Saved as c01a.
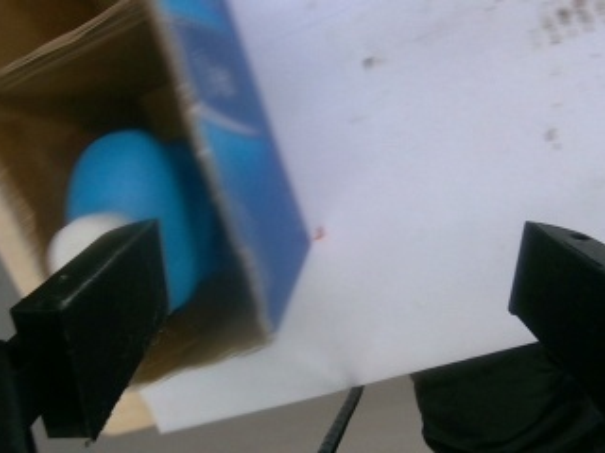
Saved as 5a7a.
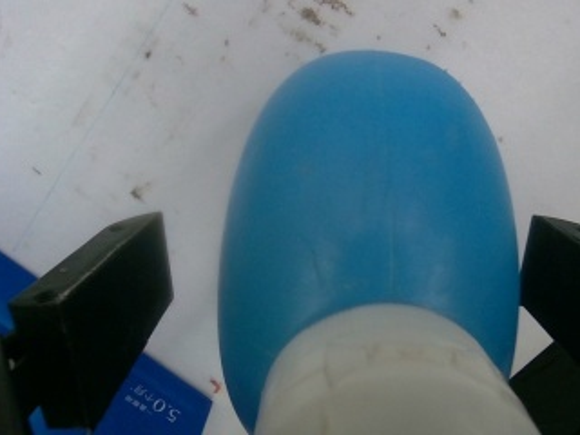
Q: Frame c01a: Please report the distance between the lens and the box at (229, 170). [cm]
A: roughly 18.3 centimetres
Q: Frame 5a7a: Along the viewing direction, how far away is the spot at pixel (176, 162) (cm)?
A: roughly 22.1 centimetres
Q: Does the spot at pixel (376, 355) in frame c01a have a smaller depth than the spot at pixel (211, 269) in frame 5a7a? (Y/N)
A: N
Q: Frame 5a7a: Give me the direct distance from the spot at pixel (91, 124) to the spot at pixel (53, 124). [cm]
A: roughly 2.1 centimetres
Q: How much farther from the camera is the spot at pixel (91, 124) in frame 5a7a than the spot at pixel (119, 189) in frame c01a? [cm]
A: 4.9 centimetres
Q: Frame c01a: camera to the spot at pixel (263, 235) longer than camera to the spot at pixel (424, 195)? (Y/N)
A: N
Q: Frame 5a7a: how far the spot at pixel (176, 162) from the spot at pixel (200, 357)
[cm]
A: roughly 12.7 centimetres
